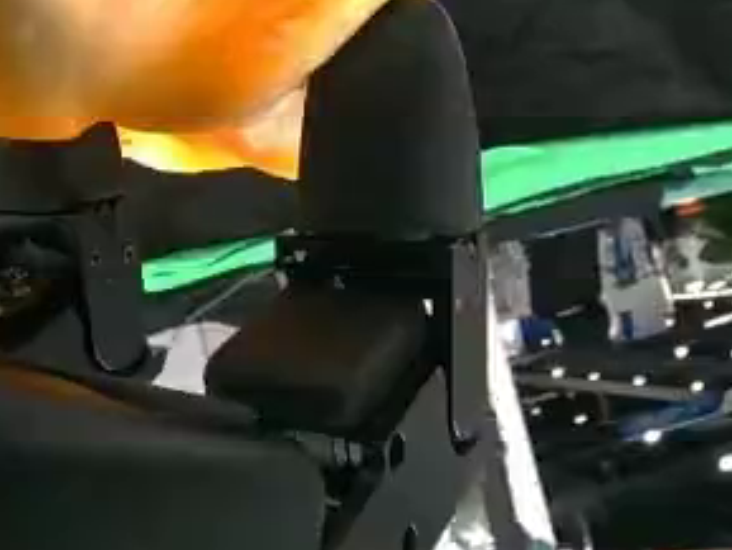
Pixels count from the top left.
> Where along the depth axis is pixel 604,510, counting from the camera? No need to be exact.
219 in
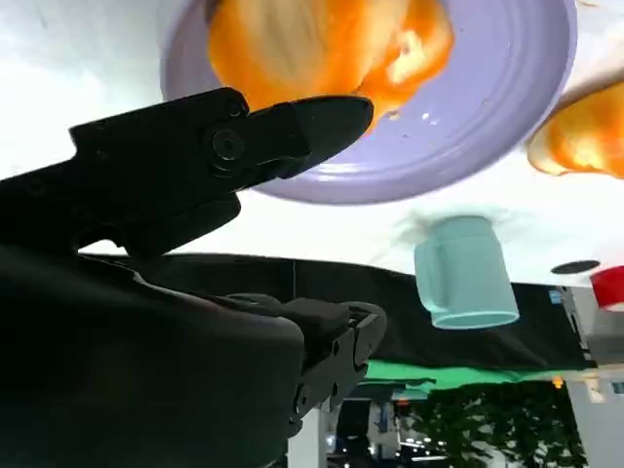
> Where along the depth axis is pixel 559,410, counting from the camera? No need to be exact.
148 in
